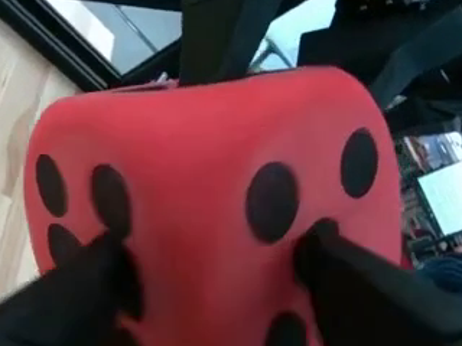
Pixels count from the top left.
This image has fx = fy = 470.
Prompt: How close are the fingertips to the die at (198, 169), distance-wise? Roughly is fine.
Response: around 3 centimeters

